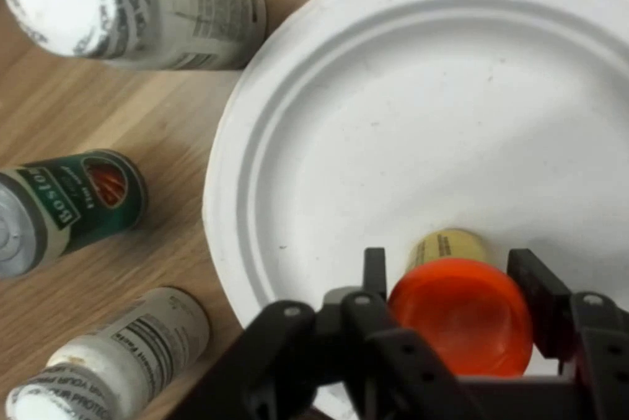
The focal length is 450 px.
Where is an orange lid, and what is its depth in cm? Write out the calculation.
Location: (456, 299)
Endpoints: (418, 267), (526, 366)
Apparent span = √((526 − 418)² + (366 − 267)²) = 147 px
Actual span ≈ 4.6 cm
Distance from the camera = focal length × actual span ÷ apparent span = 450 × 4.6 ÷ 147 = 14.1 cm
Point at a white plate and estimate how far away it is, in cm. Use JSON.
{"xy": [525, 115], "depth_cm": 17.9}
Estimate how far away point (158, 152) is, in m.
0.231
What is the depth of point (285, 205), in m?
0.204
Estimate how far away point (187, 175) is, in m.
0.230
